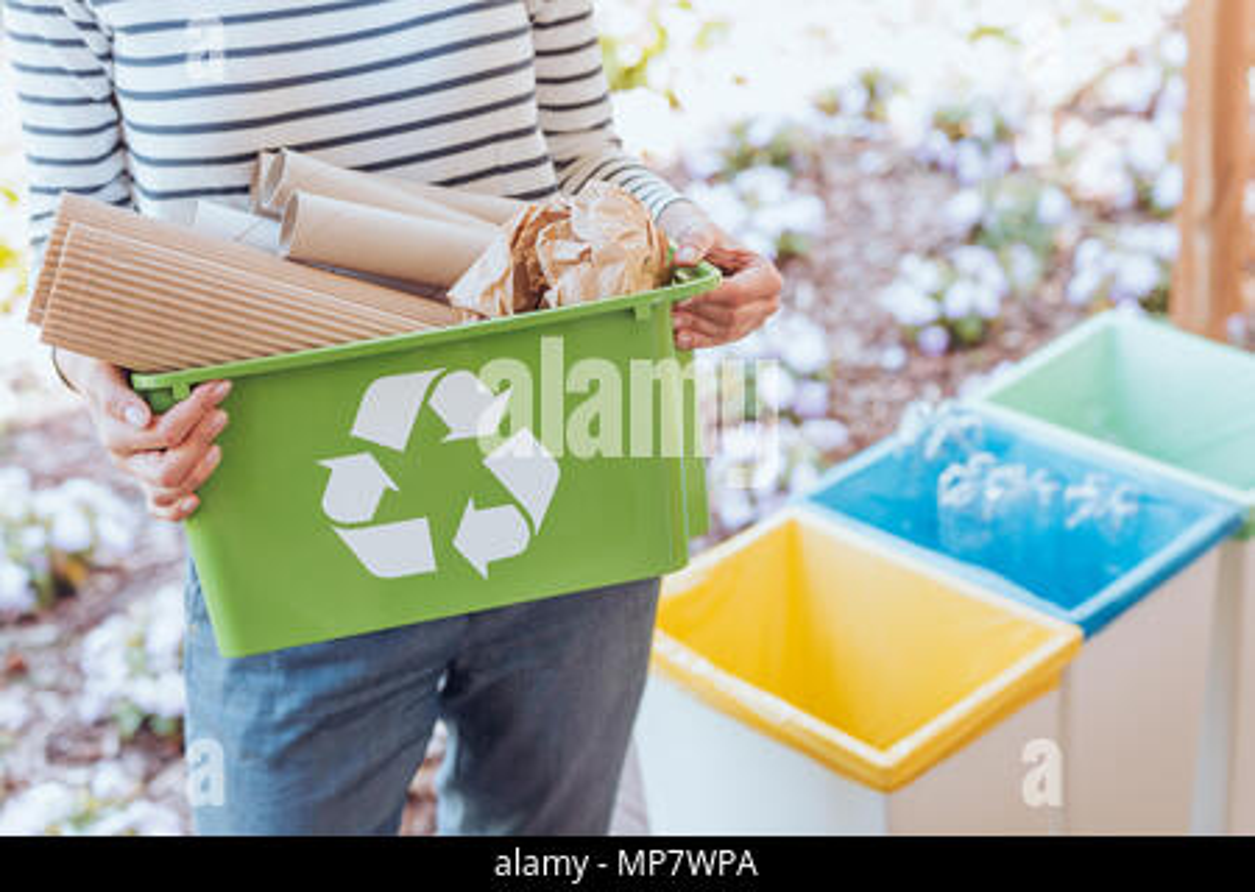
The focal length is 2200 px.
**how far away is the yellow waste bin at column 849, row 692 from the camera in this shot
Use metres. Leave out the unit.**
2.16

**How far is the crumpled paper at column 567, row 255 from the yellow waste bin at column 849, row 692? Use metres. Leave out the unit.**
0.79

**Work out how far the blue waste bin at column 1083, row 589 is from the camera's viewpoint. Use metres. Leave out the unit.**
2.18

**Set the gripper width for the yellow waste bin at column 849, row 692: how wide is it? Use metres. Leave out the unit.**
0.27

**What distance is there between the green recycling bin at column 447, row 472 and the blue waste bin at column 1083, row 589? Use metres. Leave out the unit.**
0.87

